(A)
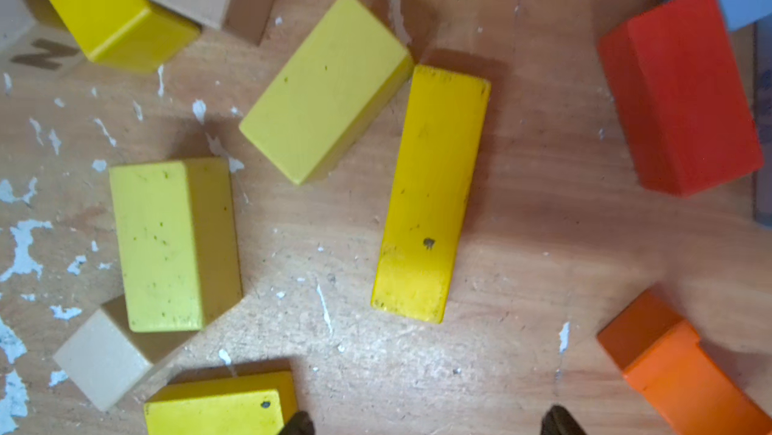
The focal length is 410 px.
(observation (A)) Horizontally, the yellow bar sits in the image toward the left.
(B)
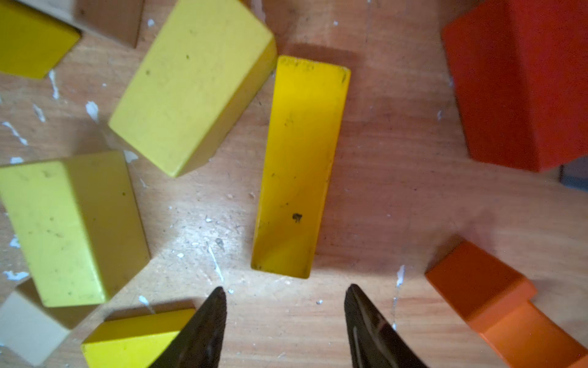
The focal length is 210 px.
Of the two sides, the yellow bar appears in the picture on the left.
